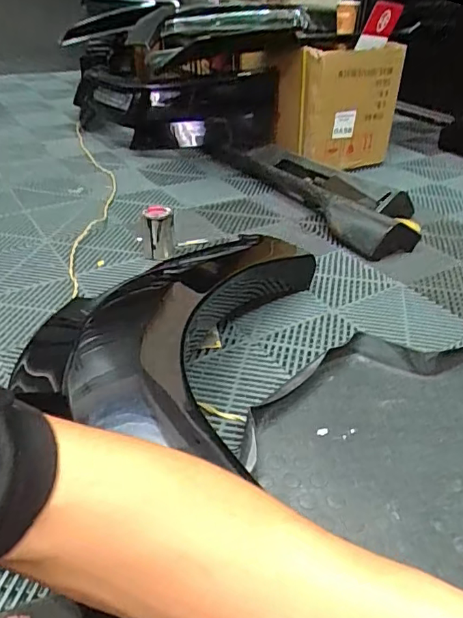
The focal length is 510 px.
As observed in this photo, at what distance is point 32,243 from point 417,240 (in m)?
0.94

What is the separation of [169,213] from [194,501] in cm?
100.8

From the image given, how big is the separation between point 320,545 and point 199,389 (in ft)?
1.91

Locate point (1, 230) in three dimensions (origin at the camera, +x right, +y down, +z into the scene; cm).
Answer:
(-56.4, -19.3, 126.4)

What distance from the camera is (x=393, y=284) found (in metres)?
1.11

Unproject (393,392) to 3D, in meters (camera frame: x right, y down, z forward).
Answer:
(0.257, 0.133, 0.803)

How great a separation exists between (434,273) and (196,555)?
41.33 inches

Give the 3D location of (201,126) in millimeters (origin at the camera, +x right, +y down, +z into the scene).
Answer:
(-114, -683, 1938)

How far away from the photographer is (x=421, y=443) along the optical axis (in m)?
0.72

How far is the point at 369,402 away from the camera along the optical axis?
2.578ft

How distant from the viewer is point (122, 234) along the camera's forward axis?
1.32m

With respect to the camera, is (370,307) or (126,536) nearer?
(126,536)

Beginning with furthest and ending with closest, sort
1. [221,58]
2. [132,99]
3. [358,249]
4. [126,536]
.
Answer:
[132,99] > [221,58] > [358,249] > [126,536]

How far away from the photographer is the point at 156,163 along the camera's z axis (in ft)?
6.29

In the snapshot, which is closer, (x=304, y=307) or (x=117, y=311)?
(x=117, y=311)

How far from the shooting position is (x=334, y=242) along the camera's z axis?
129.6 centimetres

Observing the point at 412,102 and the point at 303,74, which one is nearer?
the point at 303,74

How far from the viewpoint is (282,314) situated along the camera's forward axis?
1.00m

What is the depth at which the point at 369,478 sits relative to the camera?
2.187 feet

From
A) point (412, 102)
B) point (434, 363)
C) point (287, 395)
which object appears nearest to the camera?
point (287, 395)

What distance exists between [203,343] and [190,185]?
2.964ft

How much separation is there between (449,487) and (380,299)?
48.7cm

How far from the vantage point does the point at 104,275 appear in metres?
1.18
